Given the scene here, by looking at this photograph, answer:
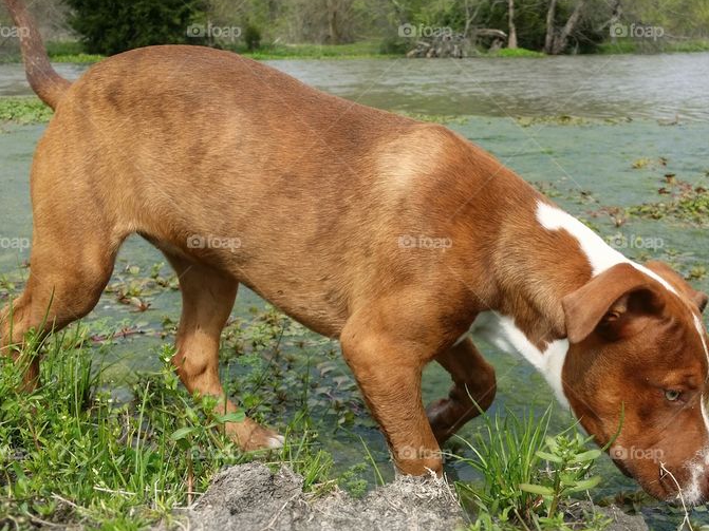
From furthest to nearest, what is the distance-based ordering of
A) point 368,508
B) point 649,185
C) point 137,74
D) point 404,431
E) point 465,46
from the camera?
point 465,46, point 649,185, point 137,74, point 404,431, point 368,508

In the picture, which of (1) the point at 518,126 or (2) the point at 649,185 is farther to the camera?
(1) the point at 518,126

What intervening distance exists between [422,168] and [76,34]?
41.2m

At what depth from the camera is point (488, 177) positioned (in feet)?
13.1

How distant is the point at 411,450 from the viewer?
3.79m

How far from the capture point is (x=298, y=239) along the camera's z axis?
4.11 meters

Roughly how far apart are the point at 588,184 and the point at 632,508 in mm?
7002

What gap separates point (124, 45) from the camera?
3878cm

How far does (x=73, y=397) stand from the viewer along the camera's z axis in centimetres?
417

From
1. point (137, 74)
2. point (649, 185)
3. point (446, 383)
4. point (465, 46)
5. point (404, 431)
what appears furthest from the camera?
point (465, 46)

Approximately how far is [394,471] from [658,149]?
32.0 feet

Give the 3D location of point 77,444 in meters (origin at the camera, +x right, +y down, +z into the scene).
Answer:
(-1.09, 0.71, 3.43)

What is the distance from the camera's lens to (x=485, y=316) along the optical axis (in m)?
3.95

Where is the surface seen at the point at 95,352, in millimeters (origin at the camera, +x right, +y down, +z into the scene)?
(-1663, 559, 5621)

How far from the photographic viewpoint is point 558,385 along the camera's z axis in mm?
3769

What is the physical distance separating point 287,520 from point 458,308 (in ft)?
4.06

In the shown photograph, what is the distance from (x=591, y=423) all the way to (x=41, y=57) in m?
3.73

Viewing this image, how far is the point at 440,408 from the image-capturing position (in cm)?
464

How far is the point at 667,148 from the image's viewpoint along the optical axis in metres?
12.5

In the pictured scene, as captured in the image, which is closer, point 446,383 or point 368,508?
point 368,508

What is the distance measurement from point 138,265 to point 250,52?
38435 millimetres

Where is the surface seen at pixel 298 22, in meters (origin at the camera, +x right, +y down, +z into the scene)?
(-3.36, -14.68, 52.25)

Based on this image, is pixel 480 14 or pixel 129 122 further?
pixel 480 14
